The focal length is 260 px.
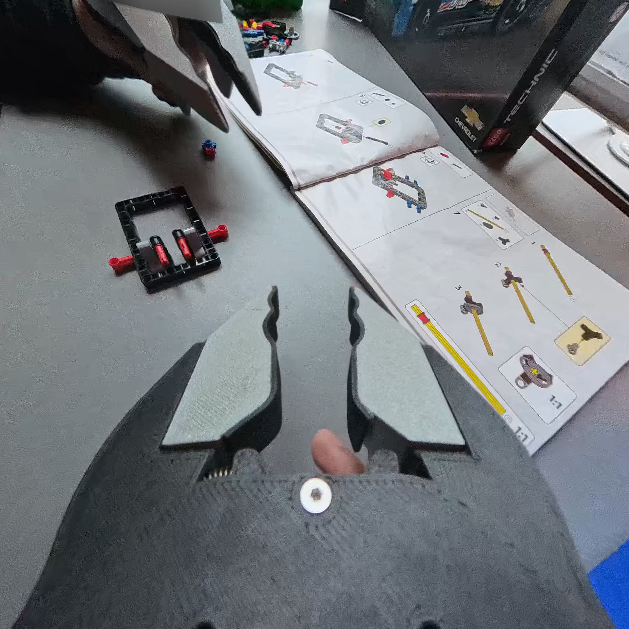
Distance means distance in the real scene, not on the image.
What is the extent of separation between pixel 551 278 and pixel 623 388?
0.309 feet

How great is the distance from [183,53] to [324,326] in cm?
21.3

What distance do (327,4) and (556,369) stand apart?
0.70m

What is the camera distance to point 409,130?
0.953ft

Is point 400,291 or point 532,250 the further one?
point 532,250

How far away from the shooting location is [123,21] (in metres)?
0.17

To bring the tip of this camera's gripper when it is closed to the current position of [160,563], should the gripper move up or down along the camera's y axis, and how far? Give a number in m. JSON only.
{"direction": "down", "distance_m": 0.053}

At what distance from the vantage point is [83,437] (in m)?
0.15

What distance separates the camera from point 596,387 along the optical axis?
184 mm

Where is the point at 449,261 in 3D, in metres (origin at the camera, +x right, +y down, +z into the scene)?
(0.115, -0.045, 0.225)

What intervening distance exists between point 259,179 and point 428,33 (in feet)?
1.04

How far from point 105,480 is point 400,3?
0.60 meters

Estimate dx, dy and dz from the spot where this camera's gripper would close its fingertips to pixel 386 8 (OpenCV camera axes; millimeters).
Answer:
(110, -455, 252)

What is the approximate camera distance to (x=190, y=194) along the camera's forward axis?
0.24 m

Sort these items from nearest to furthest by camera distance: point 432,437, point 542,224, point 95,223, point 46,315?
point 432,437 → point 46,315 → point 95,223 → point 542,224

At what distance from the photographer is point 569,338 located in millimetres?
200

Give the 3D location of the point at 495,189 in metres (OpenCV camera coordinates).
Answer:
(0.189, -0.130, 0.276)

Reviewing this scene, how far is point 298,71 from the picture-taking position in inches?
14.12

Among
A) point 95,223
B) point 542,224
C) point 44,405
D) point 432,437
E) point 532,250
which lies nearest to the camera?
point 432,437

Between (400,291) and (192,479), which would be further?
(400,291)

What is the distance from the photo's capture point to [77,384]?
0.16 meters

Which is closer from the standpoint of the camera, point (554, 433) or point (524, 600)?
point (524, 600)

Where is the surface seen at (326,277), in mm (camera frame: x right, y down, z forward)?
(10, -29, 210)

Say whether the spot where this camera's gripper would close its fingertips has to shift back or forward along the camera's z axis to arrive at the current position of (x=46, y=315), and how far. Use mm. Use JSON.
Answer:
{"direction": "forward", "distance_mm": 22}

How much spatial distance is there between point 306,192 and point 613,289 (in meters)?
0.28

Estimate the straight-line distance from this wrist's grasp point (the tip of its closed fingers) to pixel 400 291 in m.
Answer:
0.09

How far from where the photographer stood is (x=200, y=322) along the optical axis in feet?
0.60
